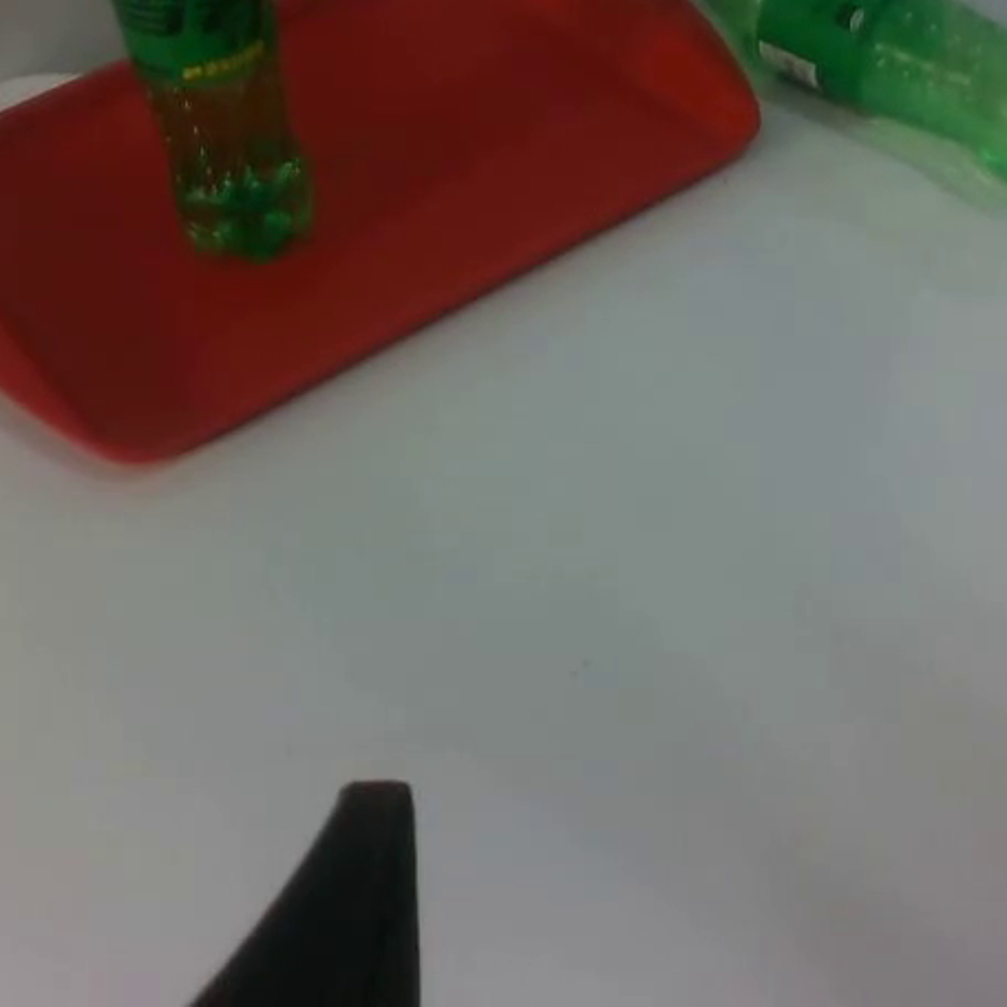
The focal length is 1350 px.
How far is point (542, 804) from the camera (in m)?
0.431
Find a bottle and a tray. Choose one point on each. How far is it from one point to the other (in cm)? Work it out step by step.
Bottle: pixel (193, 7), depth ≈ 50.6 cm
Tray: pixel (497, 100), depth ≈ 67.3 cm
Gap across the image ≈ 12.0 cm
Depth gap = 67.3 − 50.6 = 16.7 cm
Straight-line distance = √(gap across the image² + depth gap²) = √(12.0² + 16.7²) = 20.6 cm
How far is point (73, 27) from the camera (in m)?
0.723
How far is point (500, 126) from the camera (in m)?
0.658
